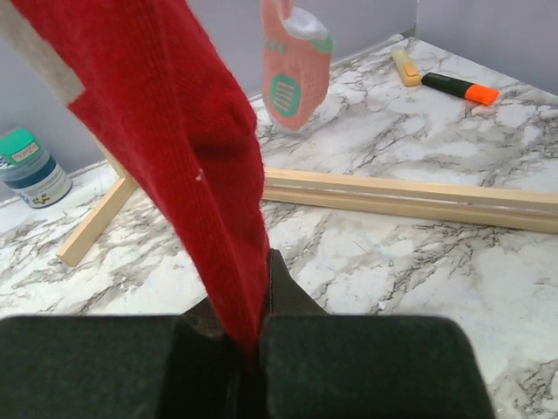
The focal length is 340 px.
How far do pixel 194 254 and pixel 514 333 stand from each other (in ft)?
0.979

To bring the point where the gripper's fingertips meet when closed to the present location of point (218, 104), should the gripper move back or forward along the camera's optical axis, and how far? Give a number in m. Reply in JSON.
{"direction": "back", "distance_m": 0.078}

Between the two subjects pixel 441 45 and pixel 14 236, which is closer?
pixel 14 236

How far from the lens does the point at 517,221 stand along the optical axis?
1.046 feet

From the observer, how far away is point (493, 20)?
0.512 m

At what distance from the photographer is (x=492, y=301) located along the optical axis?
28.6 cm

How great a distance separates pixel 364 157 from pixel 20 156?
0.425 m

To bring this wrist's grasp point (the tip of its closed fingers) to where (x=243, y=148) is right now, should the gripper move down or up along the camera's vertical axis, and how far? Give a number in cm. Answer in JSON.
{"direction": "up", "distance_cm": 3.4}

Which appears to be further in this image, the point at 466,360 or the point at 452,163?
the point at 452,163

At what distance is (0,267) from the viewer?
0.404 metres

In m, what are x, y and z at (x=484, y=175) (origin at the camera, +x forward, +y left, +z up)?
(0.380, -0.227, 0.043)

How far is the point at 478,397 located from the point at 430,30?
73.8 centimetres

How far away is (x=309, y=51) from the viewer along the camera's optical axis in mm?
333

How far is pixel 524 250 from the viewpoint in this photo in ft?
1.024

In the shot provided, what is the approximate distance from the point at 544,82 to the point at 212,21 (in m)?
0.478

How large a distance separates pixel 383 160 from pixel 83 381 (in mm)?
424

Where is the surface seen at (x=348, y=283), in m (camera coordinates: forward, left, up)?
(0.319, -0.062, -0.065)

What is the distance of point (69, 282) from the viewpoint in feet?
1.224

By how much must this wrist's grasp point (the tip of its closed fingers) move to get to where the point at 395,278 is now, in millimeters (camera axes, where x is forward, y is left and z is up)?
(166, -112, -40)

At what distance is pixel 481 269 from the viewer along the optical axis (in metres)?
0.307

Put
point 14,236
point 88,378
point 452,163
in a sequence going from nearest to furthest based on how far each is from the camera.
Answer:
1. point 88,378
2. point 452,163
3. point 14,236

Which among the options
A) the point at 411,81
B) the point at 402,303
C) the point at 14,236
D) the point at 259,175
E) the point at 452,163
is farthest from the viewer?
the point at 411,81

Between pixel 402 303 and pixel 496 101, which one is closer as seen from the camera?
pixel 402 303

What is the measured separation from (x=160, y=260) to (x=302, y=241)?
0.513 feet

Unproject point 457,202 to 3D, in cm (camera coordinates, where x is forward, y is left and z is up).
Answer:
(33.1, -17.1, 1.1)

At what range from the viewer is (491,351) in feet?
0.858

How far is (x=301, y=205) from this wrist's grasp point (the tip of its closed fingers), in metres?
0.248
